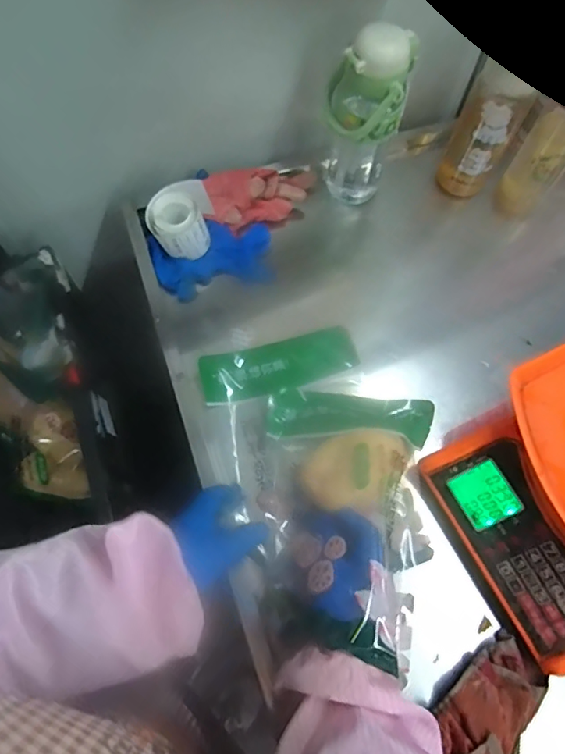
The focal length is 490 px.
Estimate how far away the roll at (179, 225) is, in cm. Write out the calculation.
Endpoints: (190, 179), (190, 260)
Actual span ≈ 10.6 cm
Span in pixels = 260 − 179 = 81 px
Distance from the camera = focal length × actual span ÷ span in pixels = 490 × 10.6 ÷ 81 = 64.1 cm
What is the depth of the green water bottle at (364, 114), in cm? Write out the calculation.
Endpoints: (386, 22), (341, 202)
Actual span ≈ 23.4 cm
Span in pixels = √((386 − 341)² + (202 − 22)²) = 186 px
Distance from the camera = focal length × actual span ÷ span in pixels = 490 × 23.4 ÷ 186 = 61.6 cm
